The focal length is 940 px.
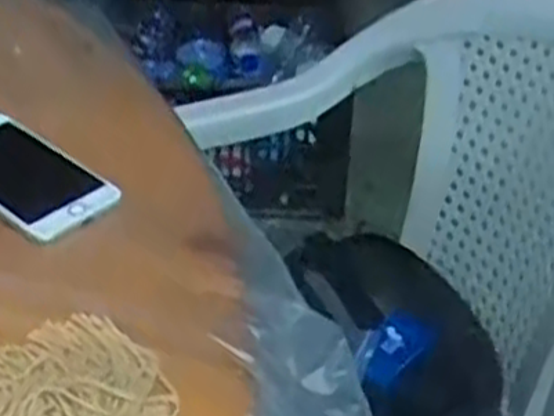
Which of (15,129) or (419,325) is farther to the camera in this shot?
(419,325)

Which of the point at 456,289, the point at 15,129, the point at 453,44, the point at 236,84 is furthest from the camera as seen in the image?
the point at 236,84

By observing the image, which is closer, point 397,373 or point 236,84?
point 397,373

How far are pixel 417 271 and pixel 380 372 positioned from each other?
12.0 centimetres

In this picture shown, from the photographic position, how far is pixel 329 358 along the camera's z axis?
1.702ft

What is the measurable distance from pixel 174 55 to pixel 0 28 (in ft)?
3.190

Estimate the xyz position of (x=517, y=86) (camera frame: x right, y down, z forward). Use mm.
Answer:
(218, -110, 855)

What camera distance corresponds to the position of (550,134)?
0.845 metres

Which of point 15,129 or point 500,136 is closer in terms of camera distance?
point 15,129

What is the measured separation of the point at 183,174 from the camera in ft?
1.964

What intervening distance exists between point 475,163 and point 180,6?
0.994 m

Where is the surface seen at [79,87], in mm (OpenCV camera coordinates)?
(-142, -87, 680)

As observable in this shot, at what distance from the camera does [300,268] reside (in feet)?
3.403

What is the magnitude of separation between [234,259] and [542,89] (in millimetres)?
411

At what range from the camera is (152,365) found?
0.469 meters

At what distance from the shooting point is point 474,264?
3.074 ft

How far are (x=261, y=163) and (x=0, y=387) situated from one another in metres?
1.180

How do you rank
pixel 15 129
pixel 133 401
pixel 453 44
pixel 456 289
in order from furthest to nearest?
pixel 456 289, pixel 453 44, pixel 15 129, pixel 133 401

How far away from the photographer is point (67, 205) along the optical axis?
564 millimetres

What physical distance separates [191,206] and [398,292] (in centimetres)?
46.8

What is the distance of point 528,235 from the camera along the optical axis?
2.906ft

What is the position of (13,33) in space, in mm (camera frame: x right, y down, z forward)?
(-198, -131, 711)

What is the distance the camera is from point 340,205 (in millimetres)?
1631
